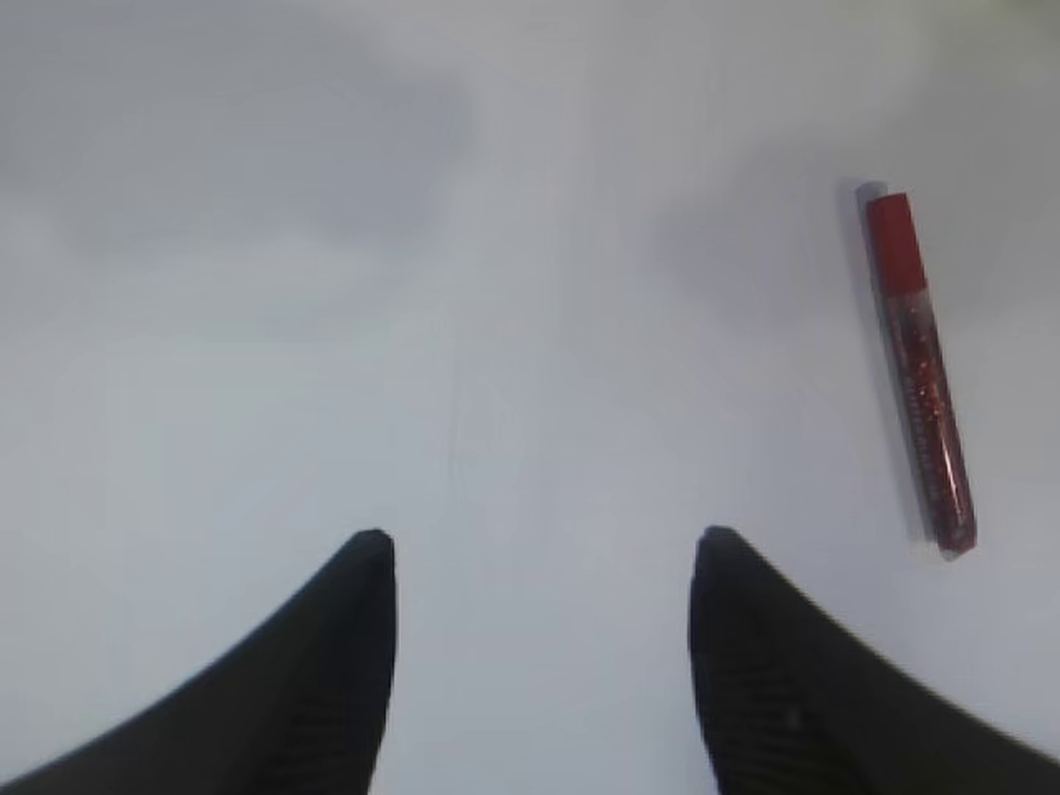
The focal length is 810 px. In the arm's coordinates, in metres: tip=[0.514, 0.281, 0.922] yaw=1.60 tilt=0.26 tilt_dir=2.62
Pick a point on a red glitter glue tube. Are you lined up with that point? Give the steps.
Red glitter glue tube: pixel (896, 252)
Where the gripper would land: (478, 398)
Offset right in the picture ~ 0.136 m
Offset up in the picture ~ 0.048 m
Picture right, in the arm's axes = (cos(yaw), sin(yaw)) = (cos(1.60), sin(1.60)) = (-0.029, 1.000)
Picture up, in the arm's axes = (-sin(yaw), cos(yaw)) = (-1.000, -0.029)
Move = offset right * picture right + offset up * picture up = 0.136 * (-0.029, 1.000) + 0.048 * (-1.000, -0.029) = (-0.052, 0.135) m
Goal = tip + move = (0.514, 0.281) + (-0.052, 0.135) = (0.462, 0.416) m
Distance to move = sqrt((-0.052)**2 + 0.135**2) = 0.145 m
Lined up (within 0.02 m)? 0.145 >= 0.02, so no
